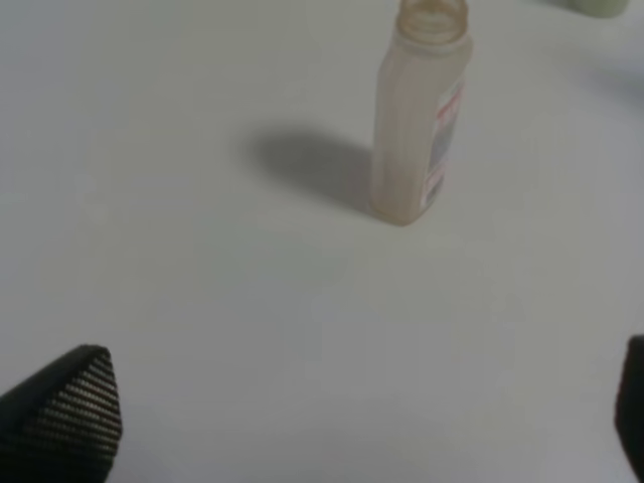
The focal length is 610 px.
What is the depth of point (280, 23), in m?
0.53
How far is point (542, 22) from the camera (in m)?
0.53
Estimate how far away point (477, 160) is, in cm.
42.8
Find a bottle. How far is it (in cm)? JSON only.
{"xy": [420, 112], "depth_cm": 31.7}
